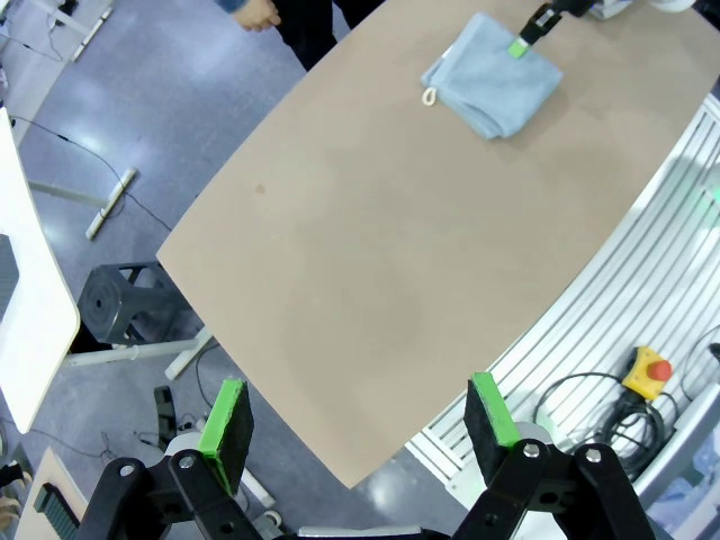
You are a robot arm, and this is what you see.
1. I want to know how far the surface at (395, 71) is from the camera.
Roughly 672mm from the viewpoint.
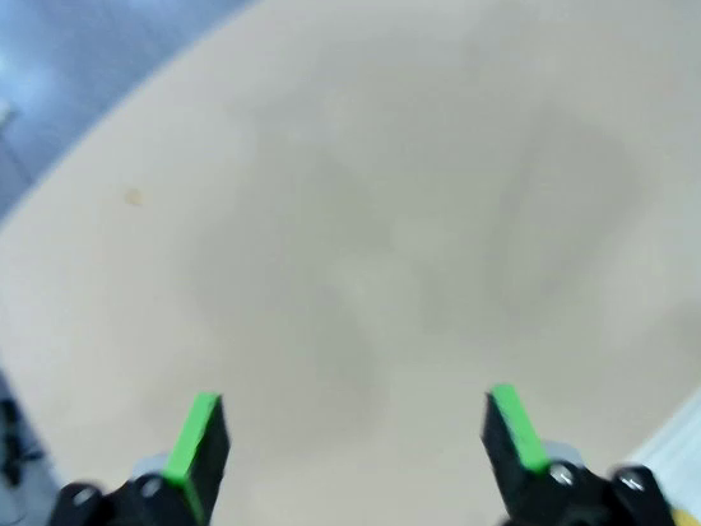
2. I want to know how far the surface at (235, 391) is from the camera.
Roughly 394mm from the viewpoint.
